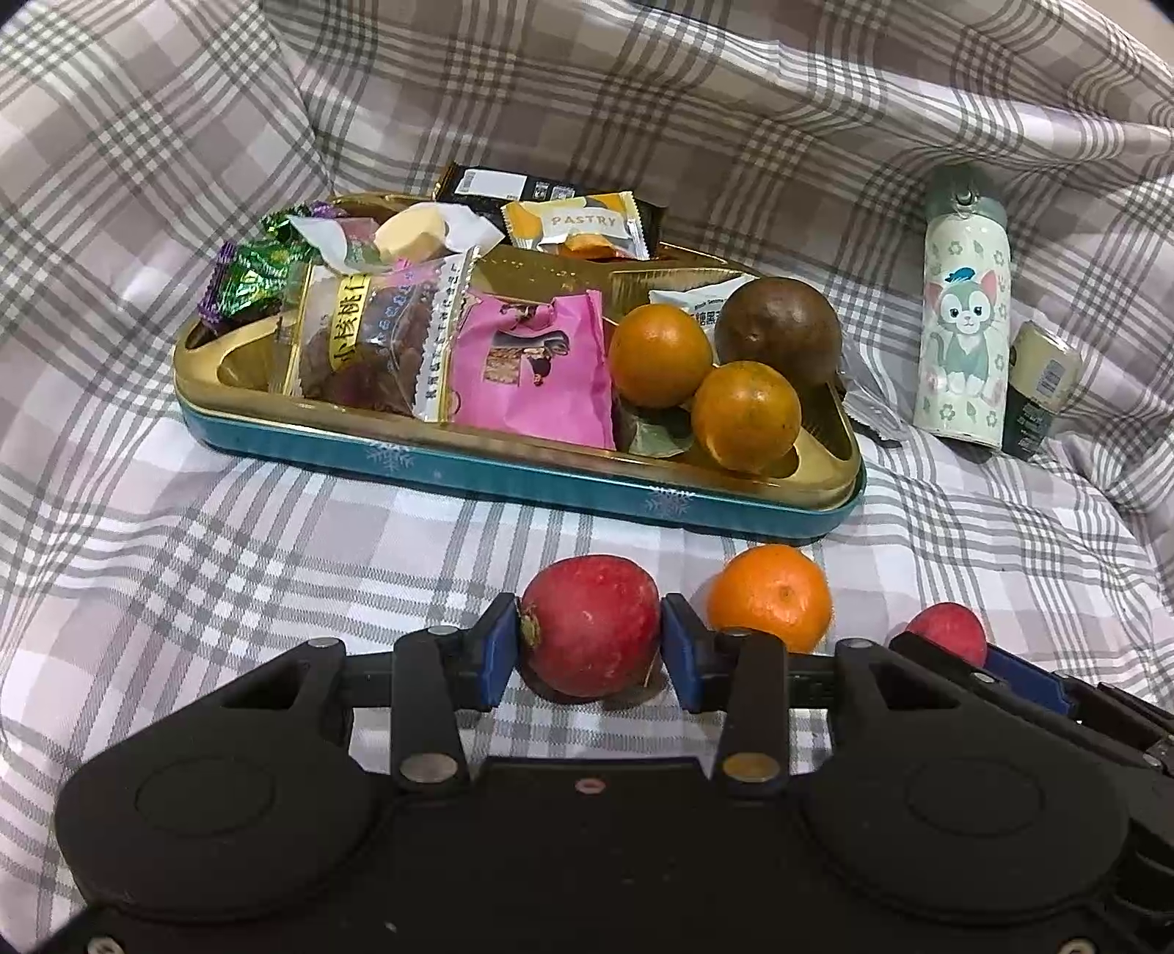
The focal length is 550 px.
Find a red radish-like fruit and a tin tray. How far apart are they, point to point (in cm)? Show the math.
Red radish-like fruit: pixel (591, 624), depth ≈ 12.8 cm
Tin tray: pixel (514, 478), depth ≈ 18.6 cm
Gap in the image plane ≈ 4.4 cm
Depth gap = 18.6 − 12.8 = 5.8 cm
Distance = √(gap in the image plane² + depth gap²) = √(4.4² + 5.8²) = 7.3 cm
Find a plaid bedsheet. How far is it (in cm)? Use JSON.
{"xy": [221, 514], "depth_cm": 16.3}
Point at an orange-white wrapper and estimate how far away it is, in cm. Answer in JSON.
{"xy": [580, 226], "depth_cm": 27.8}
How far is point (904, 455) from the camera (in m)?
0.27
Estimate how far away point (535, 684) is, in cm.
15.5
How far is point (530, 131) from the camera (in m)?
0.29
